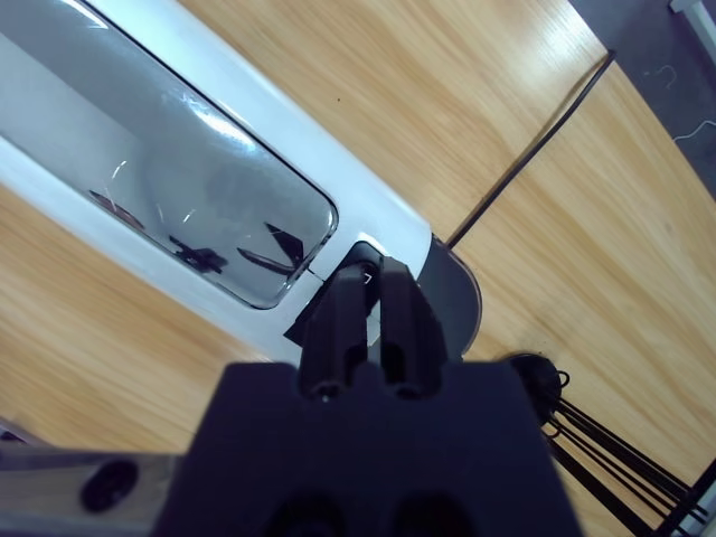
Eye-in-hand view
<question>Report the depth value at the spot at (x=441, y=316). Roughly is fine. Tell me briefly.</question>
<answer>I'd estimate 19 cm.</answer>
<question>Which is nearer in depth, the spot at (x=151, y=197) or the spot at (x=690, y=462)? Tell me briefly.</question>
<answer>the spot at (x=151, y=197)</answer>
<question>What's the camera depth reading for the spot at (x=25, y=82)? Roughly is fine. Tell me briefly.</question>
<answer>Approximately 10 cm.</answer>
